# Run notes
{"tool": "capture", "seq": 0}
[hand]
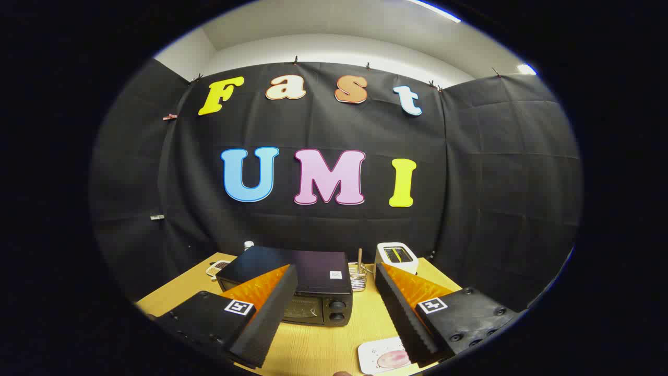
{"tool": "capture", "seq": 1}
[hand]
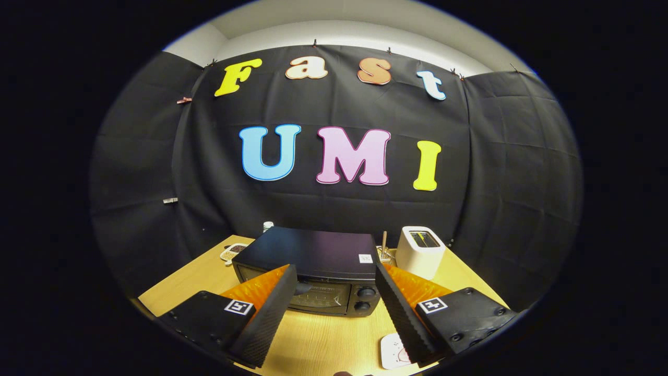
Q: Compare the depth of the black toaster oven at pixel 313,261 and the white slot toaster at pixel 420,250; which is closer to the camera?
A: The black toaster oven.
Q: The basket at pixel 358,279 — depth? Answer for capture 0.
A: Approximately 56.5 cm.
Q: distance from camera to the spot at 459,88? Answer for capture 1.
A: Approximately 78.0 cm.
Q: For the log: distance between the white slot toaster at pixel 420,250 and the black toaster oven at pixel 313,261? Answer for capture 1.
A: Approximately 33.0 cm.
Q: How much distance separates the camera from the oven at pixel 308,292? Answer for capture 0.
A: Approximately 27.8 cm.
